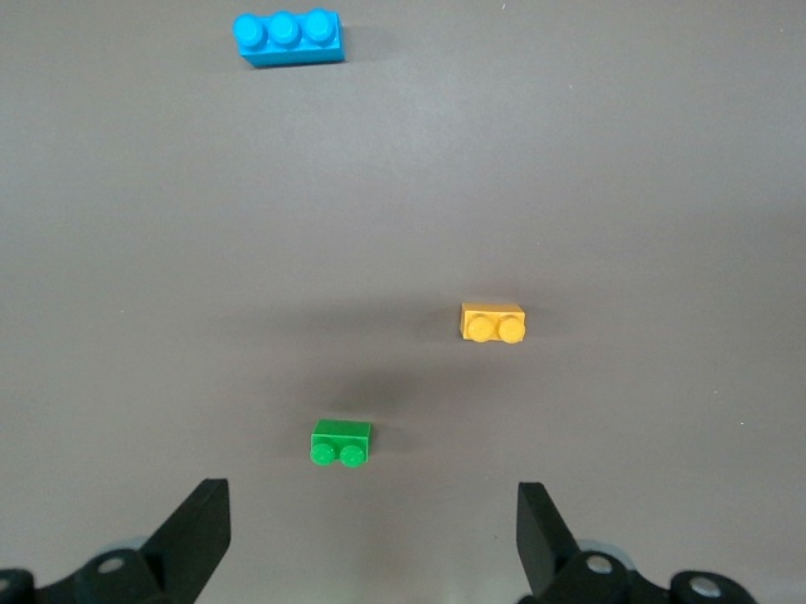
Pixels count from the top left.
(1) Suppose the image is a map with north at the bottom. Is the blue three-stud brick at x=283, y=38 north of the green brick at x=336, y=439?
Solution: no
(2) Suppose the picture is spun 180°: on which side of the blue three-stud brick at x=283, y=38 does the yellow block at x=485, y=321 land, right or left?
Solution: left
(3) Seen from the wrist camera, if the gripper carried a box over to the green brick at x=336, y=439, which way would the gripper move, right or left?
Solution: left
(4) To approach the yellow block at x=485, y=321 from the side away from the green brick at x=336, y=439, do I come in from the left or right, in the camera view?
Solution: right
